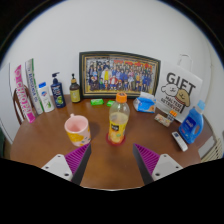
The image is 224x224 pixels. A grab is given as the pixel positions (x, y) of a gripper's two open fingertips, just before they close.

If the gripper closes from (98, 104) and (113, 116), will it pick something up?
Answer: No

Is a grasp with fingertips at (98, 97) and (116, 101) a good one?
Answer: No

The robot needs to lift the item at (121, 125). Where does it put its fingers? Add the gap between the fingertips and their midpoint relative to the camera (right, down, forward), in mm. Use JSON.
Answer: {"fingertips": [[111, 102], [129, 107]], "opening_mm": 55, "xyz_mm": [22, -19, 249]}

